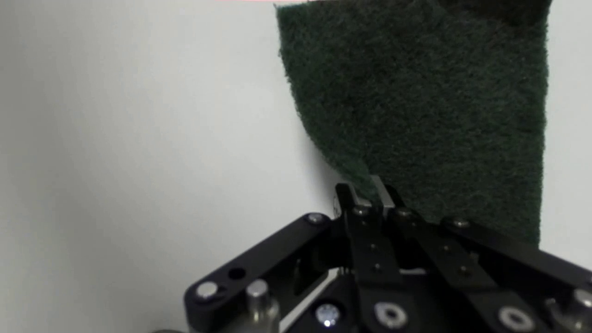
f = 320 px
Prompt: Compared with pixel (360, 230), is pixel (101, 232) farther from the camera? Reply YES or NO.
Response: YES

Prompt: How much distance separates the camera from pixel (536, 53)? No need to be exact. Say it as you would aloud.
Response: fourteen centimetres

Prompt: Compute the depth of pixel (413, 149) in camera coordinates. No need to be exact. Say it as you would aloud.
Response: sixteen centimetres

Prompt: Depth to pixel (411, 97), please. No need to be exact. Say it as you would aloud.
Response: fifteen centimetres

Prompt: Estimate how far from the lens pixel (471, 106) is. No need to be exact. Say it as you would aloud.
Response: fifteen centimetres

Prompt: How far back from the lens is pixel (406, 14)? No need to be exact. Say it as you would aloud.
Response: fourteen centimetres

